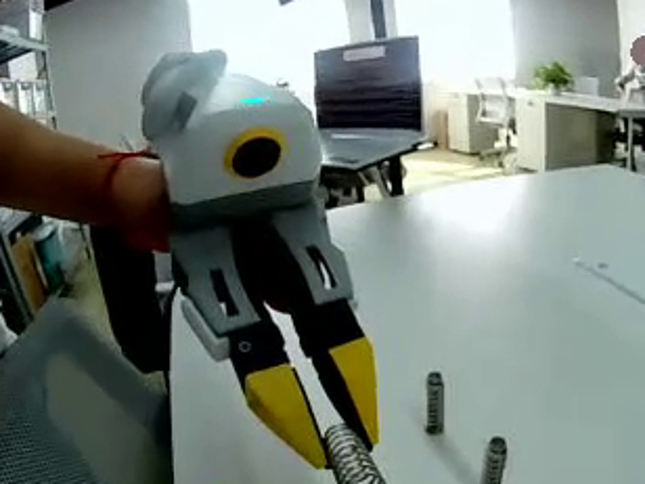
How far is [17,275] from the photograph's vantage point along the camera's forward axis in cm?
181.0

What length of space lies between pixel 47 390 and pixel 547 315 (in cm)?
52.4

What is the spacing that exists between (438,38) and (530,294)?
4495 millimetres

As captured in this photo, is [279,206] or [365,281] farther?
[365,281]

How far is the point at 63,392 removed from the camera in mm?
321

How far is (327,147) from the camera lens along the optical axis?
1.032 meters

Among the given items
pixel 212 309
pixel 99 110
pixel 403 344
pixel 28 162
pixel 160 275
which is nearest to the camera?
pixel 212 309

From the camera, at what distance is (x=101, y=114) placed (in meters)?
3.751

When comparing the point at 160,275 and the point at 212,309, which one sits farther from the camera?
the point at 160,275

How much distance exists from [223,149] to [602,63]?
245.40 inches

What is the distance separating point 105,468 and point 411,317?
368 millimetres

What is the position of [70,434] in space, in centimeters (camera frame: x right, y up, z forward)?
(-20.9, -15.0, 29.6)

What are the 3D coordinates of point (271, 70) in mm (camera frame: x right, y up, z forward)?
(-507, 1652, 4034)

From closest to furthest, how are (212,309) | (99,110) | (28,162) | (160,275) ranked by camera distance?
(212,309)
(28,162)
(160,275)
(99,110)

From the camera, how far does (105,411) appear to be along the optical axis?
35.5 cm

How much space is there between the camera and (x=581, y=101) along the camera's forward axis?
3309mm

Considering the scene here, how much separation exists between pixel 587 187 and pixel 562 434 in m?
0.791

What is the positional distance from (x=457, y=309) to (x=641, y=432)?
10.52 inches

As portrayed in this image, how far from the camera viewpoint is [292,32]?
156.00 inches

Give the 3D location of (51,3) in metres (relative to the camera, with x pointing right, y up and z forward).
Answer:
(-2.671, 2.392, 3.304)

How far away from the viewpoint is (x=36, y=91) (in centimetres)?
255.0

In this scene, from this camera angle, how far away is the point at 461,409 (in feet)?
1.173

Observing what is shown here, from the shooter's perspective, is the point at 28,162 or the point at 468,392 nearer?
the point at 28,162
